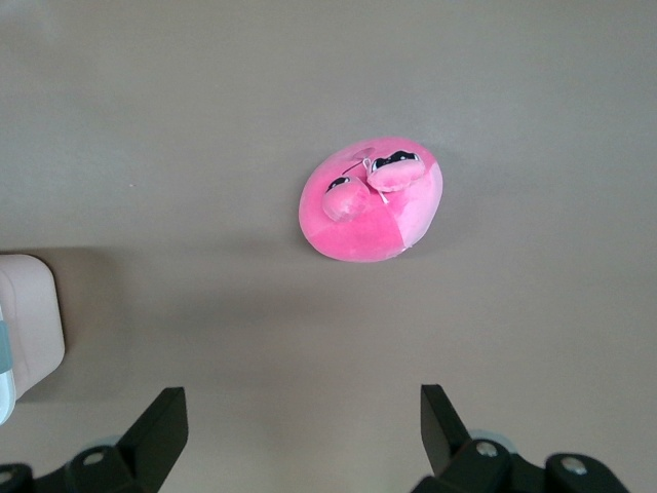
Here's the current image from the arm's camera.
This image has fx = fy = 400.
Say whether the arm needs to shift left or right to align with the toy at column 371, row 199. Right
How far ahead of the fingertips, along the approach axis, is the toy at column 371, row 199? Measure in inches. 10.8 inches
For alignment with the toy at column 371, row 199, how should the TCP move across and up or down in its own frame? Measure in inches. 2.2 inches right, then 3.2 inches up
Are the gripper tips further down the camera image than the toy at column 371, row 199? Yes
